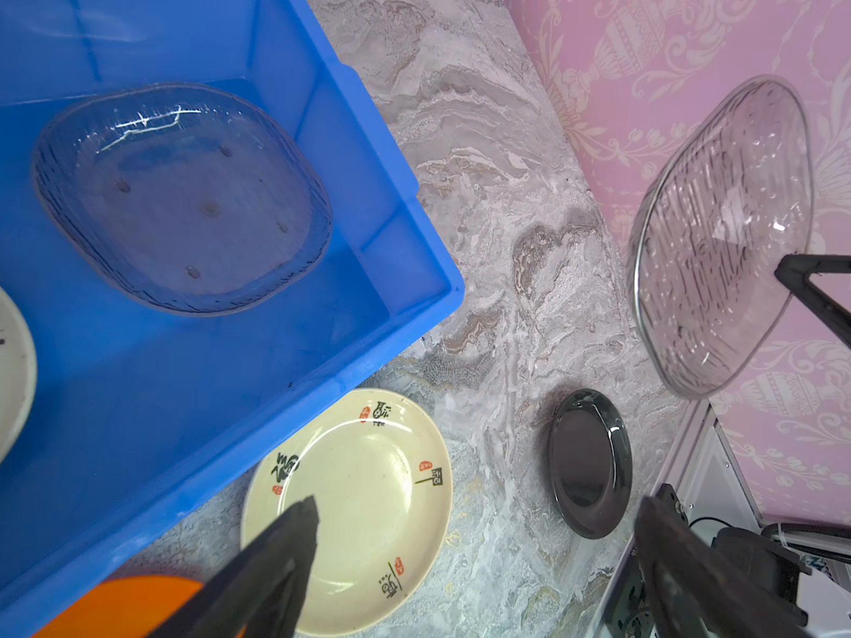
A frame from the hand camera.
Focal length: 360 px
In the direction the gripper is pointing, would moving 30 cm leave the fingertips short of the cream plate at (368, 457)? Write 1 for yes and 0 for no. 0
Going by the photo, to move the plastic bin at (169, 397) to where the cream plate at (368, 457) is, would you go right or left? right
